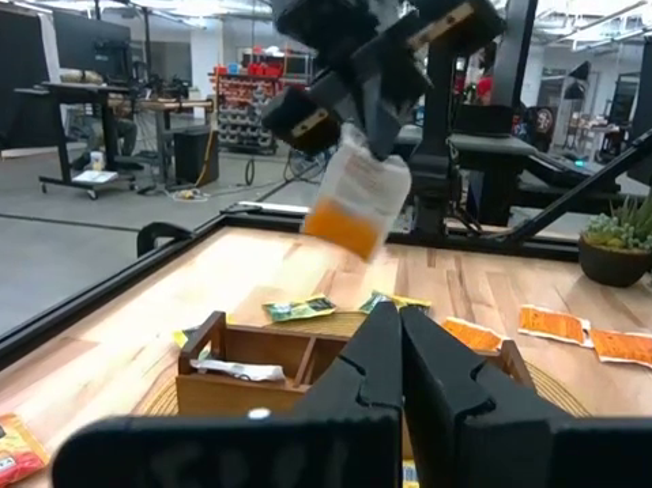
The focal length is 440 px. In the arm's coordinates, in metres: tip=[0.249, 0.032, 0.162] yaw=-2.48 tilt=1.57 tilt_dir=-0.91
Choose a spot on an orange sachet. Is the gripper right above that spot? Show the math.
Orange sachet: pixel (475, 336)
Spot straight below the gripper: below the picture
Error right in the picture: about 0.138 m
Error up in the picture: about 0.366 m
Picture right, in the arm's axes = (cos(yaw), sin(yaw)) = (cos(-2.48), sin(-2.48)) = (-0.789, -0.614)
Picture up, in the arm's axes = (-sin(yaw), cos(yaw)) = (0.614, -0.789)
Move = error right * picture right + error up * picture up = 0.138 * (-0.789, -0.614) + 0.366 * (0.614, -0.789) = (0.116, -0.374) m
Target = tip + move = (0.249, 0.032) + (0.116, -0.374) = (0.365, -0.342) m
Length of the move = sqrt(0.116^2 + (-0.374)^2) = 0.392 m
Lined up (within 0.02 m)? 0.392 >= 0.02, so no
